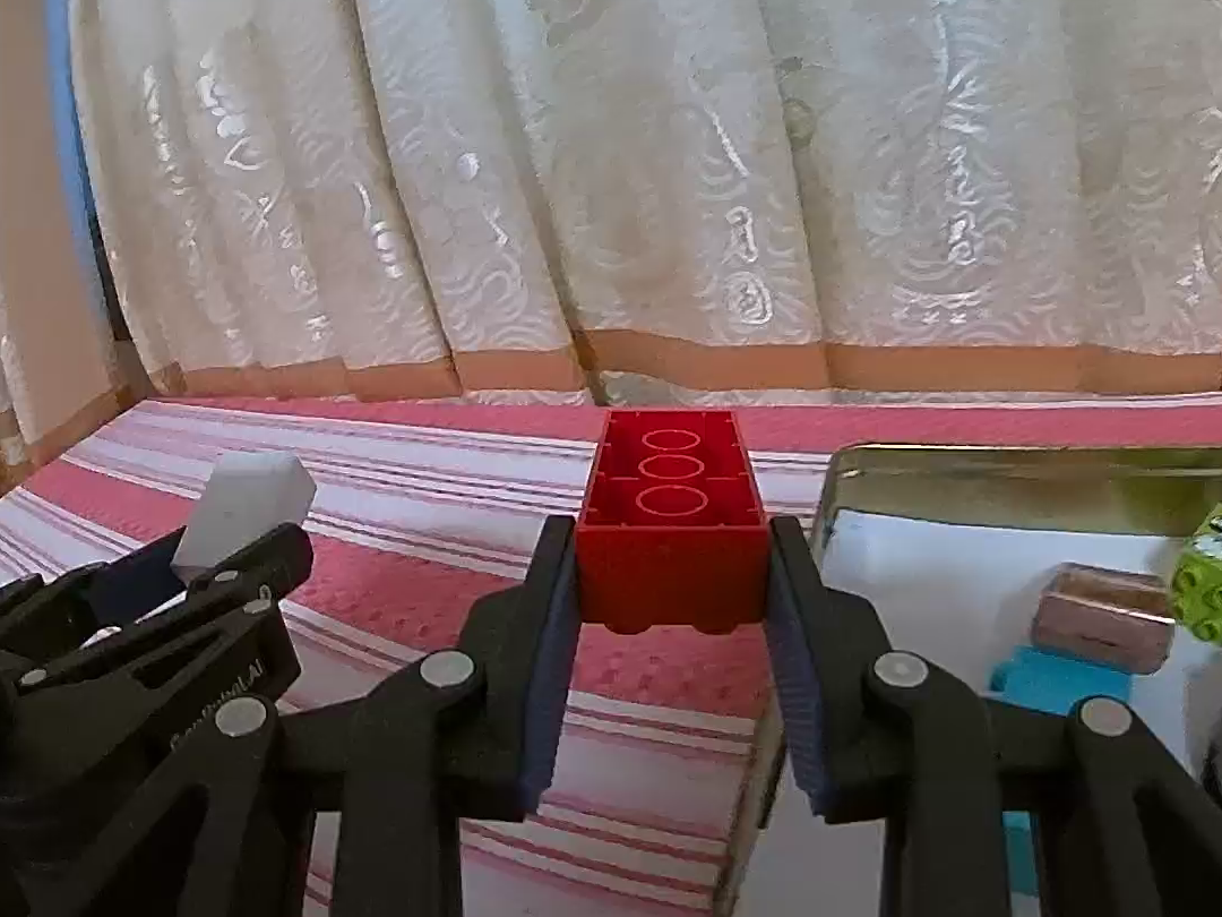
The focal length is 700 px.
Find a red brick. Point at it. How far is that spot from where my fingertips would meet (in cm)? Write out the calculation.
Where the fingertips would meet: pixel (672, 547), depth ≈ 12.9 cm
Red brick: pixel (672, 530), depth ≈ 10.9 cm
Ahead = object depth - fingertip depth = 10.9 - 12.9 = -2.0 cm
Right of the fingertips ≈ 0.0 cm
Down from the fingertips ≈ -0.9 cm
Total distance = √(ahead² + right² + down²) = √((-2.0)² + 0.0² + (-0.9)²) = 2.2 cm
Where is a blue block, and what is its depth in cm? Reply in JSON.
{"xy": [1057, 683], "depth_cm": 15.1}
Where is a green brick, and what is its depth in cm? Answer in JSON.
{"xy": [1221, 570], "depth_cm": 17.1}
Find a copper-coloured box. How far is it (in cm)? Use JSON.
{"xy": [1108, 615], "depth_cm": 15.0}
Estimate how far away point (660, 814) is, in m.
0.172
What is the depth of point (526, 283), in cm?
40.6
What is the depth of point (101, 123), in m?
0.438
